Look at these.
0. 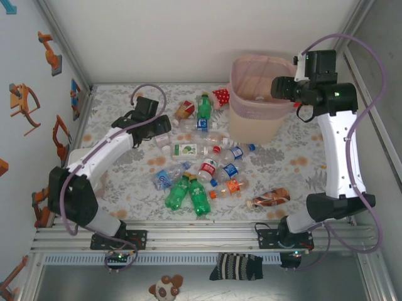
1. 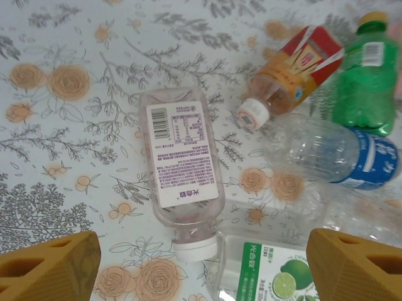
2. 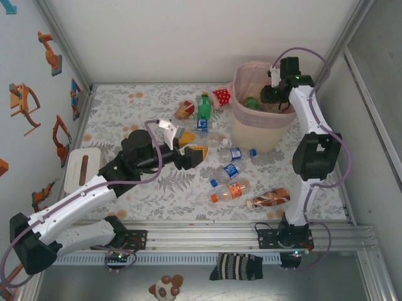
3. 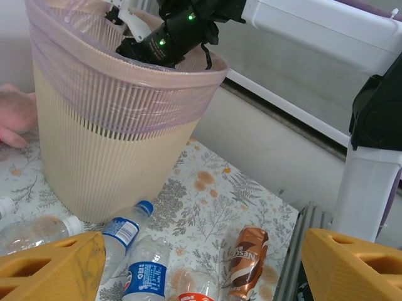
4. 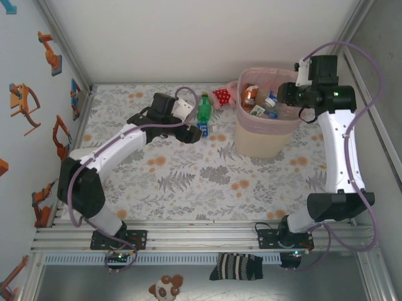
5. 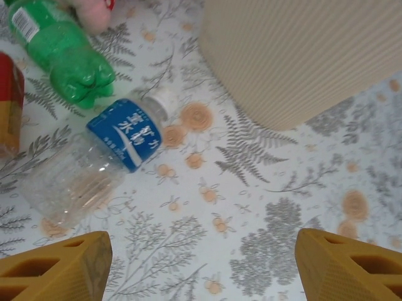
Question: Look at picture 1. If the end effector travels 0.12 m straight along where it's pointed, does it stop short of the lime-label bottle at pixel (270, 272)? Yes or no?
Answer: No.

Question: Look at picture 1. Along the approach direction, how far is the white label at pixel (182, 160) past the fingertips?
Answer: Approx. 0.13 m.

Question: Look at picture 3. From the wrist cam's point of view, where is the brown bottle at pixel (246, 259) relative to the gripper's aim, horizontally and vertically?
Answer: Right: 0.08 m, down: 0.28 m.

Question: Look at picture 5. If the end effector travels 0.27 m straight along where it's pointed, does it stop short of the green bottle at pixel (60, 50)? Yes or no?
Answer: No.

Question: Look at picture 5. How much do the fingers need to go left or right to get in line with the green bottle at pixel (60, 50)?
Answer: Left: 0.14 m.

